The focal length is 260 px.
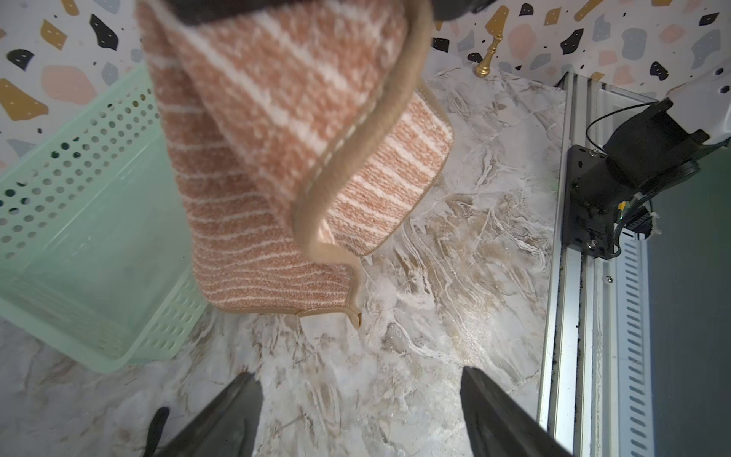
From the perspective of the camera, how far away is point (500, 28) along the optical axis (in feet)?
1.657

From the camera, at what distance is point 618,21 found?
18.35 inches

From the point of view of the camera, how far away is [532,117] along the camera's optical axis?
49.8cm

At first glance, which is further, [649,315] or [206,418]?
[649,315]

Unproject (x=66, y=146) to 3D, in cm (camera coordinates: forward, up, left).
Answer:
(31.6, 10.1, 36.6)

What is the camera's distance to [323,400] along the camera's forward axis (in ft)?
0.932

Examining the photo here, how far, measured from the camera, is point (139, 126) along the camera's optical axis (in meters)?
0.369

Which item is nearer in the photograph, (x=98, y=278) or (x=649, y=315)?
(x=98, y=278)

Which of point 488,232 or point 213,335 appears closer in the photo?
point 213,335

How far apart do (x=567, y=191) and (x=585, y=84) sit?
29.7cm

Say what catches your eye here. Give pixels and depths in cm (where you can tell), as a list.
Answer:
- basket (59, 178): 31.3 cm
- dishcloth (256, 165)
- worktop (474, 257): 36.9 cm

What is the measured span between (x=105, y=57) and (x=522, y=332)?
28.27 inches

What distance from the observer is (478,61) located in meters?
0.557

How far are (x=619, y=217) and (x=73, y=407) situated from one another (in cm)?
73.6

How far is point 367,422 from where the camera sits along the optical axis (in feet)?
0.915

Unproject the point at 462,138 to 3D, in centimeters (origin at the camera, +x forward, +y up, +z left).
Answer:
(46.1, 16.0, -18.1)

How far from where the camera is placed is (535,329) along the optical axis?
0.334 m

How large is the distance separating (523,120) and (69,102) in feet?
2.466
